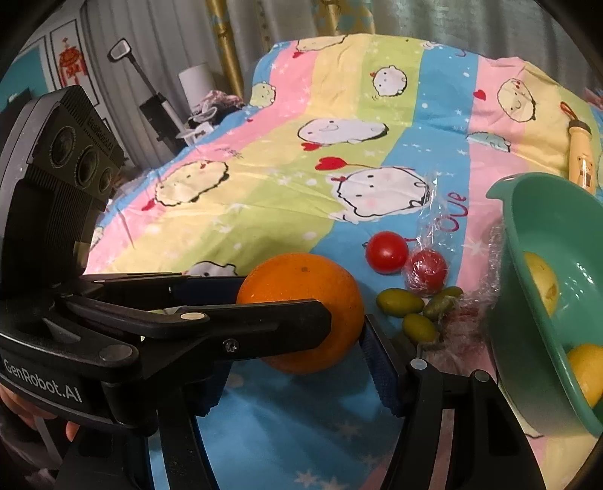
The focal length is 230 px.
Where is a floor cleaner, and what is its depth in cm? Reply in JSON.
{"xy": [158, 106], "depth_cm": 92.1}
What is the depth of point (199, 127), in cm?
59.3
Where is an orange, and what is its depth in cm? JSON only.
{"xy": [302, 287], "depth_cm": 9.9}
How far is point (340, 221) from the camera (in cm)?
21.4
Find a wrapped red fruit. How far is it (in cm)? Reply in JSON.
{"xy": [428, 270], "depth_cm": 13.5}
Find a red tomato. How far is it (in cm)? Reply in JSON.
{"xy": [387, 251], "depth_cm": 15.7}
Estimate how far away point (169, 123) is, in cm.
102.4
